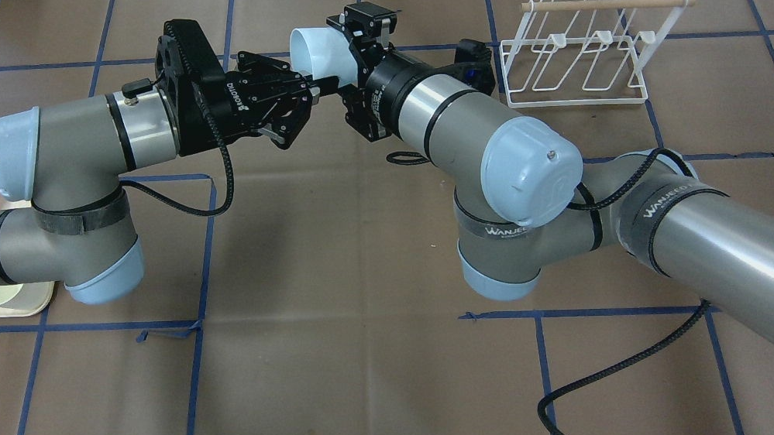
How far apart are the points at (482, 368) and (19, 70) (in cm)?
95.5
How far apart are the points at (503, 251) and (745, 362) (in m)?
0.515
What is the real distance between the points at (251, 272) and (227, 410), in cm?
19.6
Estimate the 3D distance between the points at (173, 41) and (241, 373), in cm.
49.6
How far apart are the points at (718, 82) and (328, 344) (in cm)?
77.6
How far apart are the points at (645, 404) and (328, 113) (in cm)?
63.4
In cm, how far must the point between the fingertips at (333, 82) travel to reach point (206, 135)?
16.1
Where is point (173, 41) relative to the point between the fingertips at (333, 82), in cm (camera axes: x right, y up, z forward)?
-13.4, 1.1, -13.6
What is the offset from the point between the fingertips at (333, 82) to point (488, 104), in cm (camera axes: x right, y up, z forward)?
13.1, -4.7, -16.2
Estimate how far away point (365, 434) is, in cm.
72.3
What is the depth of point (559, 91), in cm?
92.2
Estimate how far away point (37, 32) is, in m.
1.046
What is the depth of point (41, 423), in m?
0.750
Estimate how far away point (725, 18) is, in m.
0.967
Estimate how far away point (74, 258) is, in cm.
50.2
